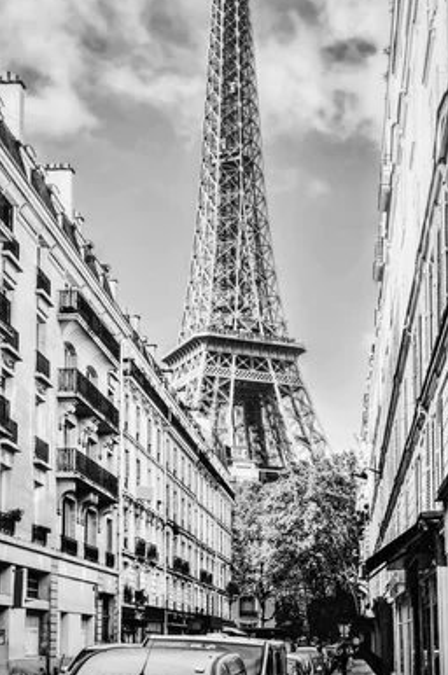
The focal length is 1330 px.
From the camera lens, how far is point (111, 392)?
51.0 metres

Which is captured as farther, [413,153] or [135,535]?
[135,535]

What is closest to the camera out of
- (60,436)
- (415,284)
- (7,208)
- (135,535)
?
(415,284)

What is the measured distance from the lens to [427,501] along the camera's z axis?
26.7m

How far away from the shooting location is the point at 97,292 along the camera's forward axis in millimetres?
49291

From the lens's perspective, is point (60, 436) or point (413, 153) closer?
point (413, 153)

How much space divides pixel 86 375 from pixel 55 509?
6759mm

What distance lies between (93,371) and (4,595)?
1372cm

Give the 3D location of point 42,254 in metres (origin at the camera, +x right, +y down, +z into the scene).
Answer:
(-5.57, -2.56, 40.92)

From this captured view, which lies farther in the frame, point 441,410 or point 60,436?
point 60,436

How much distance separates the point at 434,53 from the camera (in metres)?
22.6

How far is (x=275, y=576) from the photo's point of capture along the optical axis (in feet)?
262

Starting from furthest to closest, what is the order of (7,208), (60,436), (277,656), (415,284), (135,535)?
(135,535)
(60,436)
(7,208)
(415,284)
(277,656)

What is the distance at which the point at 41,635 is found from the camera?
39450mm

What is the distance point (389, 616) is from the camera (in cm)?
4628

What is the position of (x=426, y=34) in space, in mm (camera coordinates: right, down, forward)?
(3715, -5581, 24337)

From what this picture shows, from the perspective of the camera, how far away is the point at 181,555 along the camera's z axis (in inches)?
2666

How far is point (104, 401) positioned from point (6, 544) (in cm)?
1242

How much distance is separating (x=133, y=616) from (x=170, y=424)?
1413 centimetres

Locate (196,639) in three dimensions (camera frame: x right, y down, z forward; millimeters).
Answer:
(-357, 3976, 17529)

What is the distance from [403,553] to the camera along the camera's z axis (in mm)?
22662

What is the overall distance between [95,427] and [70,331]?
4.34 meters

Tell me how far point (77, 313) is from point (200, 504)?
34.7m
